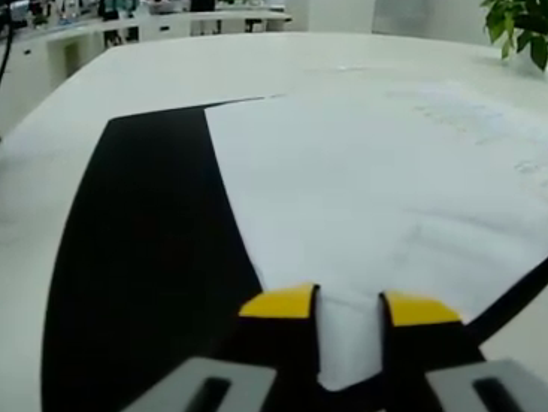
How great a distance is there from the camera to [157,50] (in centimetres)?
69.2

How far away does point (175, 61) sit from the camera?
54.1 cm

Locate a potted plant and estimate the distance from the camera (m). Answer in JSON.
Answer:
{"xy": [542, 11], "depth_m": 0.484}

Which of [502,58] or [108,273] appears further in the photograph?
[502,58]

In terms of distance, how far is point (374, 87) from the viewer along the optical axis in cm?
35.2

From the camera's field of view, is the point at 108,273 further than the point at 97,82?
No

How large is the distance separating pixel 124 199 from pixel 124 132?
0.379 ft

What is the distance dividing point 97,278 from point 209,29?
4.97 m

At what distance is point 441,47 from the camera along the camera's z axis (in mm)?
894

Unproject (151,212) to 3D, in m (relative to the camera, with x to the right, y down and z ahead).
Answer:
(-0.074, 0.007, 0.180)

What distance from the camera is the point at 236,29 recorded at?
4327mm

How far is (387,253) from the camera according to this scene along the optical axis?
0.469ft

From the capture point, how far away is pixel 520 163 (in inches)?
7.49

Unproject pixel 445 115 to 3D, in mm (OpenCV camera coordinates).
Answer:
(173, -89, 274)

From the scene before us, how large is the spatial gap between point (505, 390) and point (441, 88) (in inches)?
16.43

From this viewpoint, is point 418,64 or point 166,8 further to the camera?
point 166,8

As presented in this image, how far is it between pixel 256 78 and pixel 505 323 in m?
0.42

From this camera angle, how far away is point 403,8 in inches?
104.89
